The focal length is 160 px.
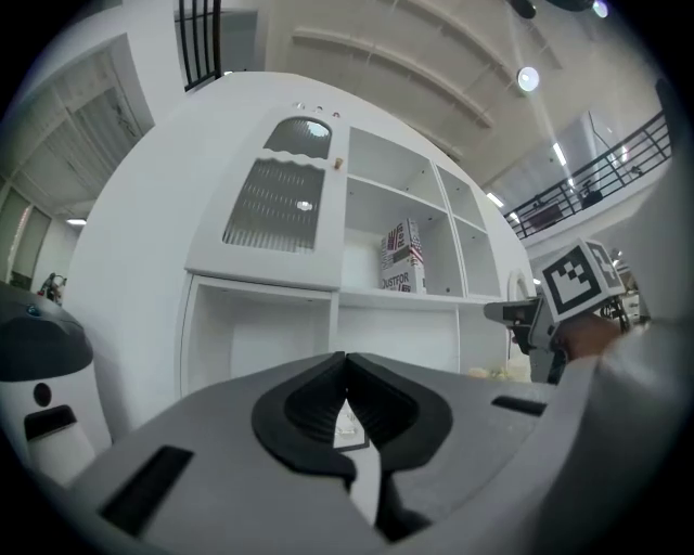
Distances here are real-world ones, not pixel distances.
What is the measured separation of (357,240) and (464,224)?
0.451 meters

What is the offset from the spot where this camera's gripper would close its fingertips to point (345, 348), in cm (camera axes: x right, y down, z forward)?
(-1.4, 19.5, 40.8)

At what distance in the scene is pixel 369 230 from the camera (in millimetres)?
665

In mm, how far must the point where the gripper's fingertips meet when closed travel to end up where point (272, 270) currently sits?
224

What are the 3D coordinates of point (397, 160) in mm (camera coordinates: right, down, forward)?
(230, -520, 640)

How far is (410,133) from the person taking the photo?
122.0 cm

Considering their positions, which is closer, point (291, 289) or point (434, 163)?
point (291, 289)

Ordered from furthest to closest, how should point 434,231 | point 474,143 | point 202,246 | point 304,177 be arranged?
point 474,143 → point 434,231 → point 304,177 → point 202,246

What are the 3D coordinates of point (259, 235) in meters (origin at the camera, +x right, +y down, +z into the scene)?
(-0.168, -0.075, 0.288)

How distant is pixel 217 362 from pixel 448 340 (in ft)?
2.887

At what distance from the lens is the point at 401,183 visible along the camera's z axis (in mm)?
759

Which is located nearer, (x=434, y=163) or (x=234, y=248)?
(x=234, y=248)

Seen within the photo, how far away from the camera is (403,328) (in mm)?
608

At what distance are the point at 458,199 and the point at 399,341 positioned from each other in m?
0.824

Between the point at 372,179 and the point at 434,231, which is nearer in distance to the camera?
the point at 434,231

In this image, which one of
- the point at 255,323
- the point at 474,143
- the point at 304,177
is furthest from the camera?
the point at 474,143

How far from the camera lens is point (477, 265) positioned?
64.6 centimetres

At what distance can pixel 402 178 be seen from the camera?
728 millimetres

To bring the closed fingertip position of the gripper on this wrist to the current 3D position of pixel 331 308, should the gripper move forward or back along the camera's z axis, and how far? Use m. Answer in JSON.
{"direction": "forward", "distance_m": 0.199}

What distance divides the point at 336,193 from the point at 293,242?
164 millimetres

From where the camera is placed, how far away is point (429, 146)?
1261mm

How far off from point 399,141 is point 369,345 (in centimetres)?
147.7

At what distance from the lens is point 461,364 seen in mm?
644

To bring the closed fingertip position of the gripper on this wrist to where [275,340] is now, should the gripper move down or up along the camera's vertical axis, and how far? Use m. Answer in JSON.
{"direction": "down", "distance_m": 0.150}

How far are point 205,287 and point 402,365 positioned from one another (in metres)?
0.347

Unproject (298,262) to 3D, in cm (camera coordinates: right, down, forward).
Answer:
(-8.9, -2.2, 29.3)

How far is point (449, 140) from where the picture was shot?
3658 mm
